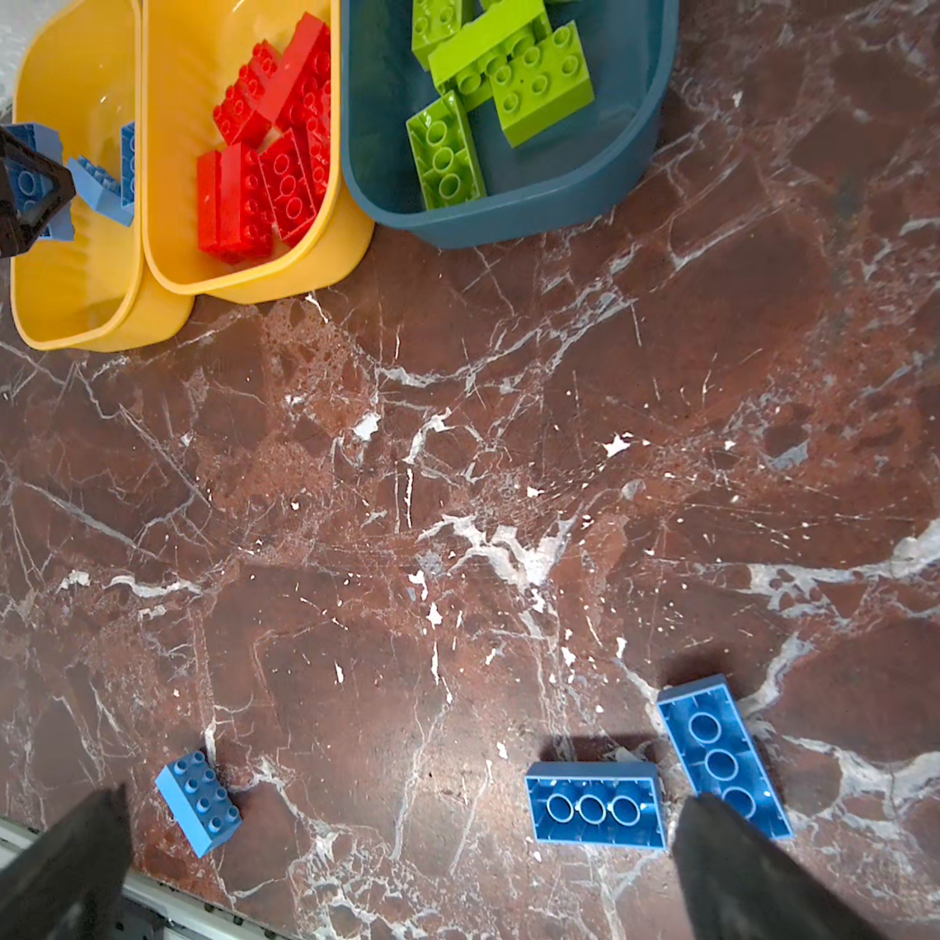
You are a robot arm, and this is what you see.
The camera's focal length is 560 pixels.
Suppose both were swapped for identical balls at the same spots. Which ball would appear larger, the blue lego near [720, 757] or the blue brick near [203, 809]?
The blue lego.

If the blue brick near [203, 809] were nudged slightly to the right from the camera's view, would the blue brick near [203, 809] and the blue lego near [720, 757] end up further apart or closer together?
Closer together.

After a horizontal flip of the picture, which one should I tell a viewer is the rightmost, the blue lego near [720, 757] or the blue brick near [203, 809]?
The blue brick.

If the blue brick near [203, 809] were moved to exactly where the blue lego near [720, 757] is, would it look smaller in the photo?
No.

